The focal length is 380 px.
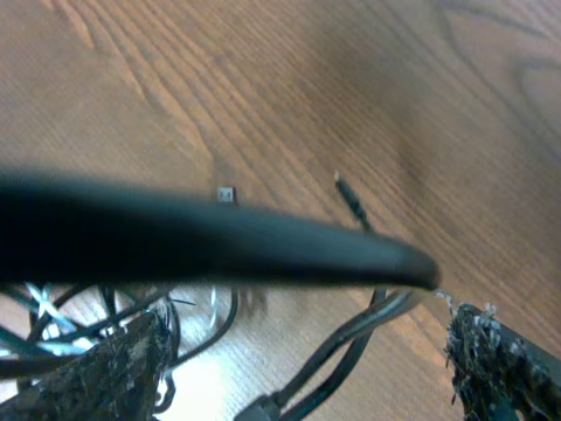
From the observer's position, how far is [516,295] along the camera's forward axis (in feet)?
0.939

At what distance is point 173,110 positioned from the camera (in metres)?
0.339

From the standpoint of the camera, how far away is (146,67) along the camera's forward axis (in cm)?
34.9

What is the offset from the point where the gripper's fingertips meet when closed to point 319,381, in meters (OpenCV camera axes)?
(0.025, 0.096, 0.192)

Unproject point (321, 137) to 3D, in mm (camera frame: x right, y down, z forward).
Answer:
(36, -63, 324)

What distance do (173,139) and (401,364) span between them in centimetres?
26.1

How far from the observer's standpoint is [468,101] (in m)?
0.320

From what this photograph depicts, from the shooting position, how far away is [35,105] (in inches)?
13.82

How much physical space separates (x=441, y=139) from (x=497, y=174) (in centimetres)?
5.4

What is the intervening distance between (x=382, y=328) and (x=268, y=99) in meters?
0.213

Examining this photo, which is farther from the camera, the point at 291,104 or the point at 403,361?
the point at 291,104

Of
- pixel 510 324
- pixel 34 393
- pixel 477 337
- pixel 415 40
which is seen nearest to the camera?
pixel 34 393

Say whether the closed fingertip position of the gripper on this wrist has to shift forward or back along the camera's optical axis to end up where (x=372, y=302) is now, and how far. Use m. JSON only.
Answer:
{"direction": "forward", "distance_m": 0.199}

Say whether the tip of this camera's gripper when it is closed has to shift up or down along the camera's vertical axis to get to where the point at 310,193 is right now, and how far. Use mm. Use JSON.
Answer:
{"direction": "up", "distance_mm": 48}

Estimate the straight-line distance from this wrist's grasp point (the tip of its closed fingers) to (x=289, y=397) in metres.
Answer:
0.217

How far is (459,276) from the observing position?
0.292m

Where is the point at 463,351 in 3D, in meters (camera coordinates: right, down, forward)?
(0.043, 0.033, 0.088)

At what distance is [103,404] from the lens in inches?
2.82

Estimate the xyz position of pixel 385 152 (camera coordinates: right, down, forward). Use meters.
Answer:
(0.089, -0.049, 0.316)

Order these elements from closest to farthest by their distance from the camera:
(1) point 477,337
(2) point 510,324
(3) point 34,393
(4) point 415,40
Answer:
(3) point 34,393, (1) point 477,337, (2) point 510,324, (4) point 415,40

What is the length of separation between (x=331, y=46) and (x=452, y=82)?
0.112m

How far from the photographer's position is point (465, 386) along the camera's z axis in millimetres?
86

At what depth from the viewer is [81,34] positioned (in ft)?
1.187

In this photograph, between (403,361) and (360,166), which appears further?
(360,166)

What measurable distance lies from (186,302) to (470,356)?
0.255 meters

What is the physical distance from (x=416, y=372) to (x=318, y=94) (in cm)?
24.0

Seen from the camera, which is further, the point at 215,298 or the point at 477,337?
the point at 215,298
